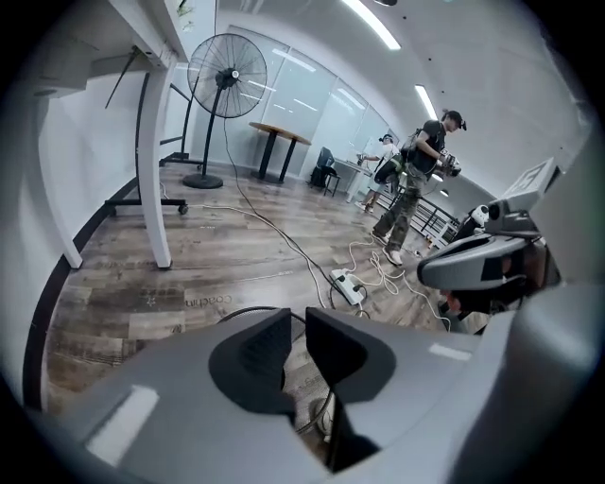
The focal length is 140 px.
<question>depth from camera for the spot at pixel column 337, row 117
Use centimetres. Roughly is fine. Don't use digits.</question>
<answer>two hundred fifty-one centimetres</answer>
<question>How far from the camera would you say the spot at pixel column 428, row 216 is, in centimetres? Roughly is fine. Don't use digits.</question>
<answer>three hundred forty-three centimetres</answer>
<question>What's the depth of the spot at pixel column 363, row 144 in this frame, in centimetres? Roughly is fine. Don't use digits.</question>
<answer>three hundred twenty-three centimetres</answer>
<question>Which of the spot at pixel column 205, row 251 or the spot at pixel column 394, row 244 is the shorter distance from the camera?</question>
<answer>the spot at pixel column 205, row 251</answer>
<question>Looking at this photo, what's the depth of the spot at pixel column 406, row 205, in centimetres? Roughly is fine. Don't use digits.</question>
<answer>one hundred twenty-five centimetres</answer>
